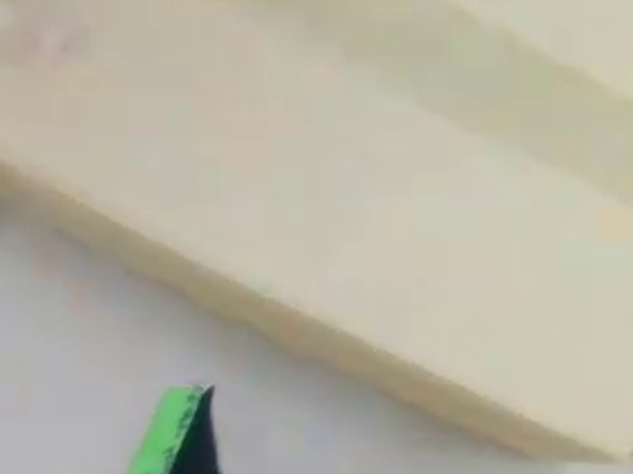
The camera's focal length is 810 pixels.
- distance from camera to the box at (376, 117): 12.9 inches
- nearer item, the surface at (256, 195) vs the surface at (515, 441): The surface at (256, 195)
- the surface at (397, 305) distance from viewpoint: 12.2 inches
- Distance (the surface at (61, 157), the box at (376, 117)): 5.1 inches
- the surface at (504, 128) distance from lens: 13.1 inches
